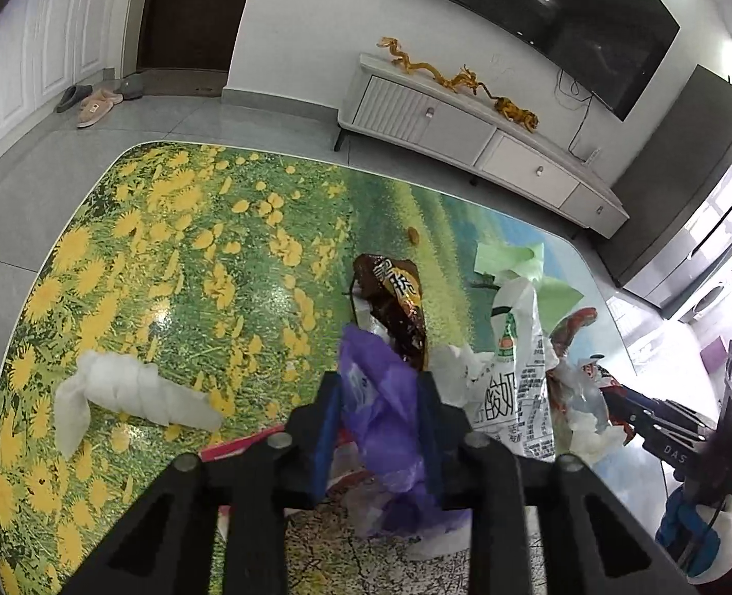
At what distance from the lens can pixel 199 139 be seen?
40.82 inches

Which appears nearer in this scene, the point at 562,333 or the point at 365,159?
the point at 562,333

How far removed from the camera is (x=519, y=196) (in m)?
1.724

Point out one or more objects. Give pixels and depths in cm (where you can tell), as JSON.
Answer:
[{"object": "crumpled white tissue", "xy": [126, 399], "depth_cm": 10.5}, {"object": "purple wrapper", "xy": [378, 399], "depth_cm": 10.6}, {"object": "brown snack bag", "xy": [396, 306], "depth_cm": 17.5}, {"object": "white printed bag", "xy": [517, 363]}, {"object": "green paper", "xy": [517, 265]}, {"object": "table", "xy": [167, 239], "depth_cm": 18.3}]

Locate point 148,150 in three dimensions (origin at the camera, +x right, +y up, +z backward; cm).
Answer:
(-21.1, 14.1, -22.7)

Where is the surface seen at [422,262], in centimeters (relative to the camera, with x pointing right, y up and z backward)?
(4.5, 2.8, -25.0)

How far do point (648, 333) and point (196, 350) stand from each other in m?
2.395

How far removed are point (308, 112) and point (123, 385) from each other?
1.589 metres

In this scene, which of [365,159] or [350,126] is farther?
[365,159]

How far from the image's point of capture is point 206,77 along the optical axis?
1.433 meters

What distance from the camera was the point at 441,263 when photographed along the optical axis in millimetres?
257

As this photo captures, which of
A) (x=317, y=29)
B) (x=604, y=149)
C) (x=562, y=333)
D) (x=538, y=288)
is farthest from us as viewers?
(x=604, y=149)

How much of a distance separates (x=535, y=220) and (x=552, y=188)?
0.247 metres

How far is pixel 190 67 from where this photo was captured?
1474mm

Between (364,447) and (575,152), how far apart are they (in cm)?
209.4

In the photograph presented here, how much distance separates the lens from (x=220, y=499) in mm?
65

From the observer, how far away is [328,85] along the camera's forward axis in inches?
49.57

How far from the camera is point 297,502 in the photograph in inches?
2.53
